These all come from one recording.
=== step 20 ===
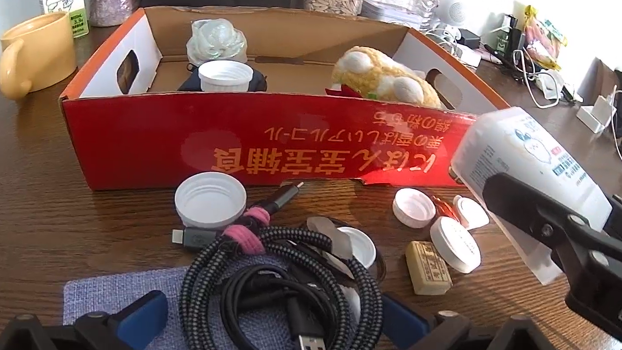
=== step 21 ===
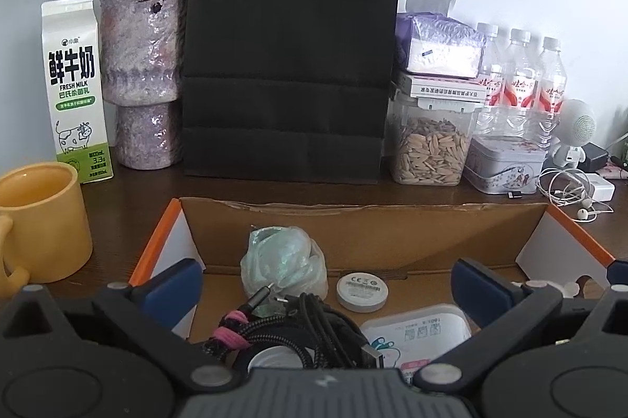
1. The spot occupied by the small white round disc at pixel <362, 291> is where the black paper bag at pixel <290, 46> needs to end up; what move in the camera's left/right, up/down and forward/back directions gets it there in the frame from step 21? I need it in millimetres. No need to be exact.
right: 71 mm, down: 239 mm, back: 153 mm
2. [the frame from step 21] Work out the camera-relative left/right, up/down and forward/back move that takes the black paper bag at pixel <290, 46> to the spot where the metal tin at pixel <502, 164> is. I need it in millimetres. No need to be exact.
right: 280 mm, down: 139 mm, forward: 44 mm
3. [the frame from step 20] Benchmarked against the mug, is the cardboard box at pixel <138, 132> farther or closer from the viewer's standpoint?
closer
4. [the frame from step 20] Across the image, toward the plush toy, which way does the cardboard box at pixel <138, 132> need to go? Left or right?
right
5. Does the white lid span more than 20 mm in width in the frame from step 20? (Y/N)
Y
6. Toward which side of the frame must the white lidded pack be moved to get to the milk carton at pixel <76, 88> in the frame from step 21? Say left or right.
left
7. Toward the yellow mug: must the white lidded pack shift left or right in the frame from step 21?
left
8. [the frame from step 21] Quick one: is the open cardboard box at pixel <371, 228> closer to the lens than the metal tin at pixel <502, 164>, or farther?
closer
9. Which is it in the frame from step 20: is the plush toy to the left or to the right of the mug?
right
